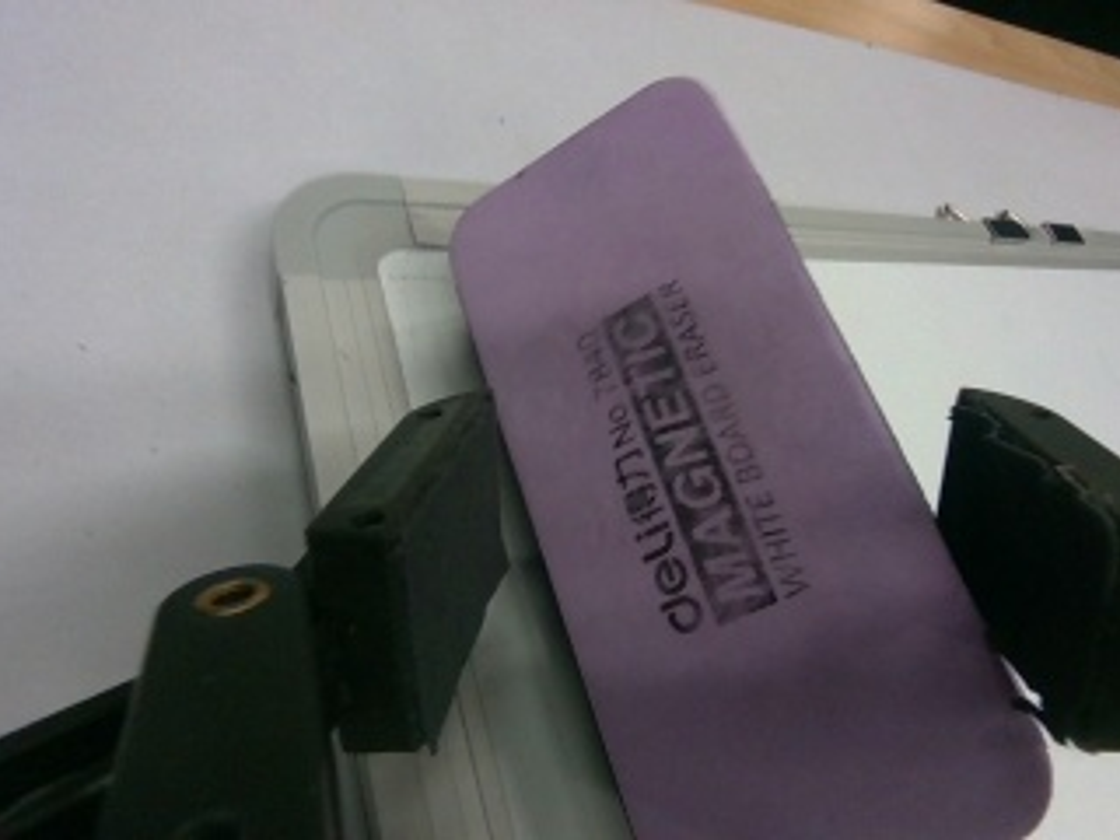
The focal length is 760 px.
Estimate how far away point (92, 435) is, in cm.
11.5
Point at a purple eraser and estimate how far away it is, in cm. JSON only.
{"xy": [803, 691], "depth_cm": 8.2}
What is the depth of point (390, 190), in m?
0.149
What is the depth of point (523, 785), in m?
0.107
